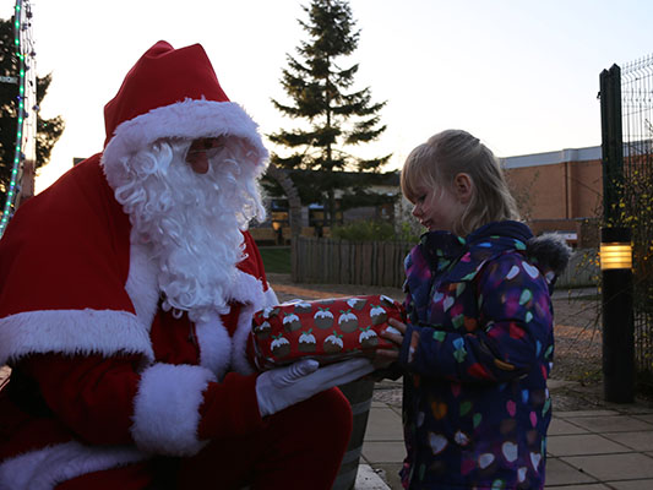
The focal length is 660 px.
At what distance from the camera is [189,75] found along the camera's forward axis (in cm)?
216

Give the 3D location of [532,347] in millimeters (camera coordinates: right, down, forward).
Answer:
(547, 272, 1736)

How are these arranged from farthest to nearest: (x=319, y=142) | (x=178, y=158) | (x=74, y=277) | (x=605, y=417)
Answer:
(x=319, y=142) → (x=605, y=417) → (x=178, y=158) → (x=74, y=277)

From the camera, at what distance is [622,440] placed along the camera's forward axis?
4.00 m

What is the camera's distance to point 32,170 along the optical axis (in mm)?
3979

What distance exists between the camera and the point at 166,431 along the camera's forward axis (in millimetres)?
1720

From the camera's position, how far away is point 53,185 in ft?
6.54

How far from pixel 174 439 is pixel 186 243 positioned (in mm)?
606

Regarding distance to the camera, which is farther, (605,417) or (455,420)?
(605,417)

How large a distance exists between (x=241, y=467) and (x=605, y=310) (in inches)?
146

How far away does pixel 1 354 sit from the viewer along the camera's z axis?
165cm

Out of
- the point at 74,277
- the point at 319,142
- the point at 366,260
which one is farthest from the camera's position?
the point at 319,142

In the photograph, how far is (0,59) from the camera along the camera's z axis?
423 centimetres

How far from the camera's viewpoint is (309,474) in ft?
6.59

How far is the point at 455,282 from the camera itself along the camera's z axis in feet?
6.12

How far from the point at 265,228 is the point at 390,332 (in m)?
36.3

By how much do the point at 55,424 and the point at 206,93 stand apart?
1.11 meters

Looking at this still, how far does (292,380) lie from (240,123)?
0.89 meters

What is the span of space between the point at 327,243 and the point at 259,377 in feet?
46.8

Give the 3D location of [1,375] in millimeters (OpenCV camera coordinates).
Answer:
(-1854, 745, 3782)

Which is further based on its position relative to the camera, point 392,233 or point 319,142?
point 319,142

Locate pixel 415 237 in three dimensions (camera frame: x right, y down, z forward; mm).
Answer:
(2174, -194, 15917)

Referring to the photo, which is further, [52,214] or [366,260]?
[366,260]
